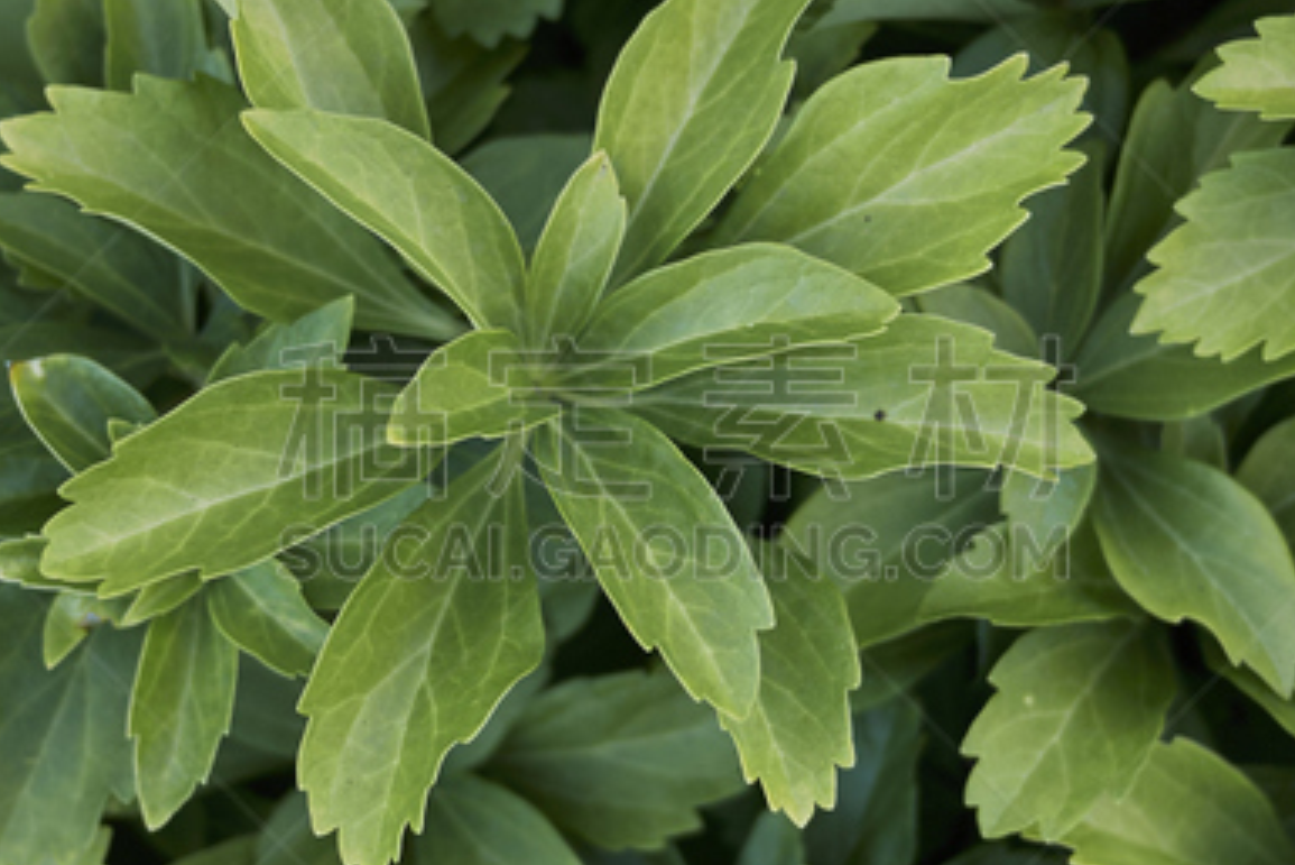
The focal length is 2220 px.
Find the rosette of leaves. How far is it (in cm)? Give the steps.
Pixel: (563, 348)
Edges: (68, 489), (1067, 166)
Size in pixels = sqrt((1067 - 68)^2 + (489 - 166)^2) = 1050 px
Actual size ≈ 12.5 cm
Distance = focal length * actual size / size in pixels = 2220 * 12.5 / 1050 = 26.4 cm
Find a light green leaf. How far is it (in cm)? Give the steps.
Pixel: (418, 664)
Edges: (338, 846), (512, 459)
Size in pixels = sqrt((512 - 338)^2 + (846 - 459)^2) = 424 px
Actual size ≈ 5.0 cm
Distance = focal length * actual size / size in pixels = 2220 * 5.0 / 424 = 26.2 cm
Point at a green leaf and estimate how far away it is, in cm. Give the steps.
Pixel: (213, 200)
Edges: (15, 119), (452, 331)
Size in pixels = sqrt((452 - 15)^2 + (331 - 119)^2) = 486 px
Actual size ≈ 6.1 cm
Distance = focal length * actual size / size in pixels = 2220 * 6.1 / 486 = 27.9 cm
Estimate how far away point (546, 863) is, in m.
0.331
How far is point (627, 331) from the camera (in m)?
0.265
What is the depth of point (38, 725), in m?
0.308
